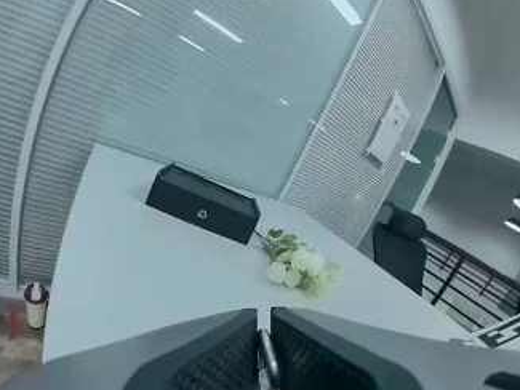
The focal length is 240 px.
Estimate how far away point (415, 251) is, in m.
1.261
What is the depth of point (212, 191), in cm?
57.0
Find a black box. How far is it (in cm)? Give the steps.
Pixel: (204, 203)
Opposite edges: (154, 182), (255, 226)
Apparent span = sqrt((255 - 154)^2 + (226 - 182)^2) = 110 px
Physical span ≈ 23.6 cm
Distance = focal length * physical span / apparent span = 240 * 23.6 / 110 = 51.5 cm
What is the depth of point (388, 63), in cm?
132.6
